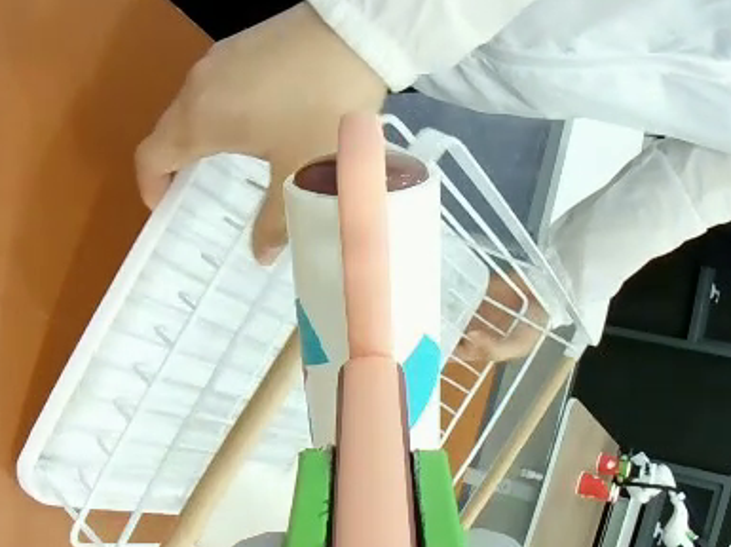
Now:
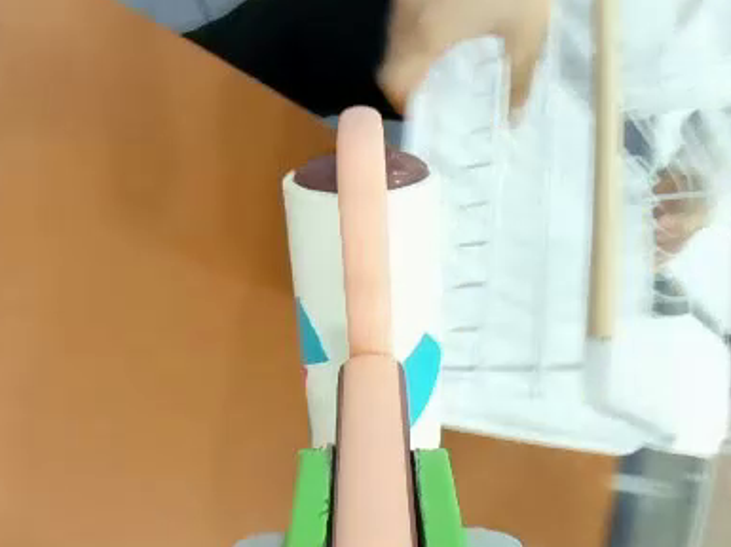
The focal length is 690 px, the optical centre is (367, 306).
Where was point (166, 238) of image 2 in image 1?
[43, 166]
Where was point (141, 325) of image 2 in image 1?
[2, 262]
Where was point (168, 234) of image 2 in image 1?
[46, 162]
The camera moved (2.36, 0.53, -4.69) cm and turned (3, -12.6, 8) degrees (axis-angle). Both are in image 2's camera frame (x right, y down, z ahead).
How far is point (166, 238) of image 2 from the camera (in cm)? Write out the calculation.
Match in image 1: (43, 166)
Lens distortion: too large to triangulate
Depth by eye ≈ 46.3 cm
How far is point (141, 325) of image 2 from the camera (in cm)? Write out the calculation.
Match in image 1: (2, 262)
Lens distortion: too large to triangulate
Depth by eye ≈ 45.0 cm
